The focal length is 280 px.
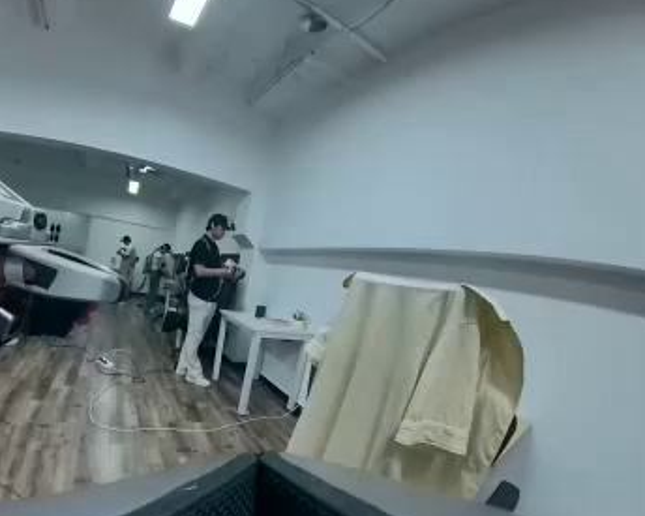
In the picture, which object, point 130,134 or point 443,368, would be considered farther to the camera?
point 130,134

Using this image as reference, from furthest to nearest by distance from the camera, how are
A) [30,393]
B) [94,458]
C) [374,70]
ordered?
[374,70] > [30,393] > [94,458]

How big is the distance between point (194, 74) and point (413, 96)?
2581mm

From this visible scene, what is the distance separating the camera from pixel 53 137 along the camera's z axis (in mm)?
2127

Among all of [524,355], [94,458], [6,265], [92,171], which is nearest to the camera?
[6,265]

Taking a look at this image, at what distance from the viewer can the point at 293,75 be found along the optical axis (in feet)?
9.346

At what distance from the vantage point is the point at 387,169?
7.006 ft

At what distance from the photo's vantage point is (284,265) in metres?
3.035

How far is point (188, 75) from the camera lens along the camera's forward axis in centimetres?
300.6

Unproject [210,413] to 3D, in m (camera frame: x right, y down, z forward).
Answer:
(-0.872, 1.241, 1.934)

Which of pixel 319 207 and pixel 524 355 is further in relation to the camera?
pixel 319 207

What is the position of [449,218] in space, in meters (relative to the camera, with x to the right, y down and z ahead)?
(0.740, -0.242, 1.683)

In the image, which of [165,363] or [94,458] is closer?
[94,458]

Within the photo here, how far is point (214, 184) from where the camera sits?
3.332m

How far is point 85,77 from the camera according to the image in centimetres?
229.2

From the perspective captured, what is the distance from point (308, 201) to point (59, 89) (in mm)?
2976

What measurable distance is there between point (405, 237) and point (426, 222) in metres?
0.165

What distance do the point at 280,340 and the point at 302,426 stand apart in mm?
2233

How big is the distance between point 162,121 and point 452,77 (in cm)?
284.0

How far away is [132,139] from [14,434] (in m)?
2.960

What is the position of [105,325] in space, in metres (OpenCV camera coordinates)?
(-3.322, 0.940, 3.512)

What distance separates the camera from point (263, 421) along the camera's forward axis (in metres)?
2.034

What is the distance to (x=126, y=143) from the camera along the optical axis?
2.609 metres
